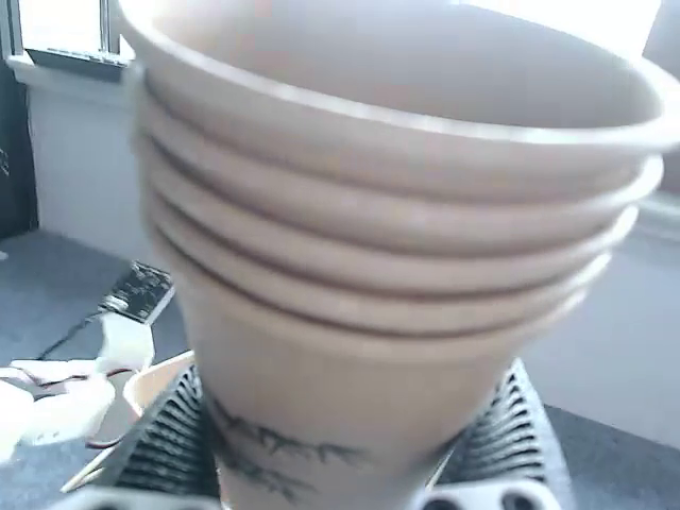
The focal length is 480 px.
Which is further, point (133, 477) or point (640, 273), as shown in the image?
point (640, 273)

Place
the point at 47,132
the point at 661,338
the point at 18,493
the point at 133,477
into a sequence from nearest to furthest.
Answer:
the point at 133,477
the point at 18,493
the point at 661,338
the point at 47,132

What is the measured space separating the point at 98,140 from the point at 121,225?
13.4cm

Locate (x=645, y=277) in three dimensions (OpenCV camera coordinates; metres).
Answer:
(0.331, 0.023, 0.517)

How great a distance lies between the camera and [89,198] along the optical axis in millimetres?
767

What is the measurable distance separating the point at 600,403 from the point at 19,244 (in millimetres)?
885

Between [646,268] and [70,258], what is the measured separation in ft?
2.602

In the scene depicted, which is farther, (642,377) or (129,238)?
(129,238)

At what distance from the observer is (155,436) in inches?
4.36

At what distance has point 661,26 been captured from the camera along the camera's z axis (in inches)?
20.37

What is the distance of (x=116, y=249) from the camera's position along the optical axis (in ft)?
2.606

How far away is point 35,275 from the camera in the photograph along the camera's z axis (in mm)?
718

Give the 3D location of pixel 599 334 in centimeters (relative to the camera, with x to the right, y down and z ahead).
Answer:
(30.4, 9.0, 55.8)

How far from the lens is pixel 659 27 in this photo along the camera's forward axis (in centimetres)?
51.9

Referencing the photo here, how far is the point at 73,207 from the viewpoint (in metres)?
0.786

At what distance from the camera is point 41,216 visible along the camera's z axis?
2.685 ft

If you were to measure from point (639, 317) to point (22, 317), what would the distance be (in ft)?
2.465

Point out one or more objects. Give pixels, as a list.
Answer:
- cups (392, 265)
